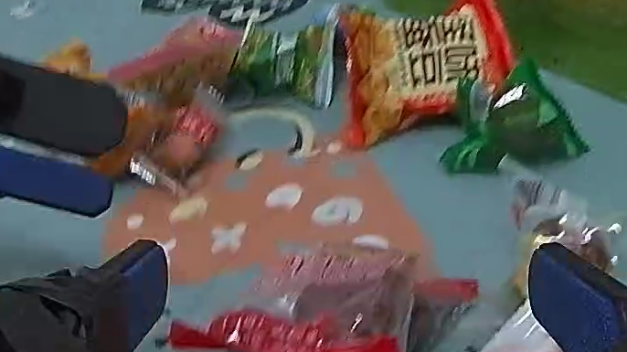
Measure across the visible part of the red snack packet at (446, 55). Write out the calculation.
Real span ≈ 8.6 cm
Opposite edges: (350, 81), (509, 39)
Apparent span = sqrt((509 - 350)^2 + (81 - 39)^2) = 164 px
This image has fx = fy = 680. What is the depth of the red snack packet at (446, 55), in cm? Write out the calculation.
Distance = focal length * real span / apparent span = 680 * 8.6 / 164 = 35.7 cm
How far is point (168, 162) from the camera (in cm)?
31.9
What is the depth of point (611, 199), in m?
0.28
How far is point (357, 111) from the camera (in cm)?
34.1
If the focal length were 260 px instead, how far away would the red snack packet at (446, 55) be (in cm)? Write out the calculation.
Distance = focal length * real span / apparent span = 260 * 8.6 / 164 = 13.6 cm
